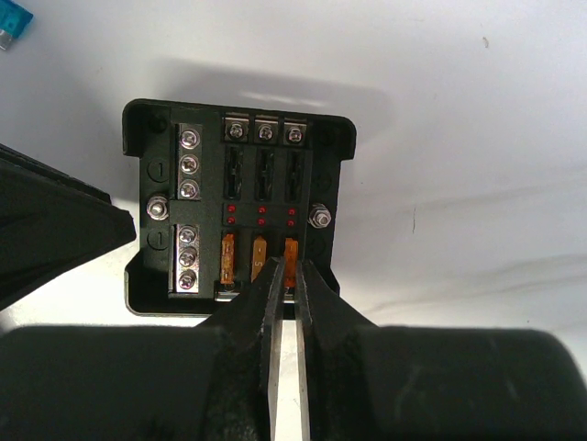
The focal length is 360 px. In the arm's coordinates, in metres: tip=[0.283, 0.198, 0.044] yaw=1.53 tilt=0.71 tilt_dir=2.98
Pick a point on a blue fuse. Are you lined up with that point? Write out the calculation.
Blue fuse: pixel (15, 17)
Where the gripper would land if lowered vertically: (282, 266)
Error right in the image ≈ -0.107 m
Error up in the image ≈ 0.102 m
Image right, in the arm's axes = (cos(yaw), sin(yaw)) = (cos(1.53), sin(1.53)) = (0.041, 0.999)
Image up, in the arm's axes = (-sin(yaw), cos(yaw)) = (-0.999, 0.041)
Move = error right × image right + error up × image up = -0.107 × (0.041, 0.999) + 0.102 × (-0.999, 0.041) = (-0.106, -0.103) m
Goal = tip + move = (0.283, 0.198) + (-0.106, -0.103) = (0.177, 0.095) m
Distance to move = √((-0.106)² + (-0.103)²) = 0.148 m
Lined up (within 0.02 m)? 0.148 ≥ 0.02, so no
